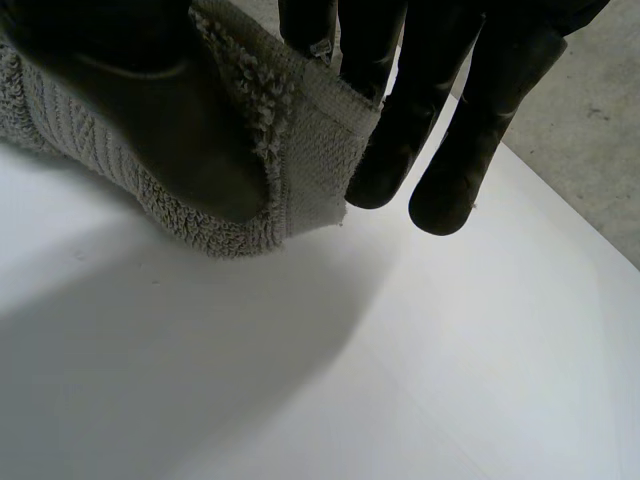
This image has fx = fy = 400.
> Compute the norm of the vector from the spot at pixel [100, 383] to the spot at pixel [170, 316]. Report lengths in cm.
3 centimeters
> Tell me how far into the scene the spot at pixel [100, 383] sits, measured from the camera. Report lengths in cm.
11 centimeters
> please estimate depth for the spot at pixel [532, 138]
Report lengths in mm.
587 millimeters
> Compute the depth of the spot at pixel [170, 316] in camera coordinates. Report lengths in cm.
13 centimeters
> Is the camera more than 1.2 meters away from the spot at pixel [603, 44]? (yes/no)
no
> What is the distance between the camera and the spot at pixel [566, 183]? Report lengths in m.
0.58 meters
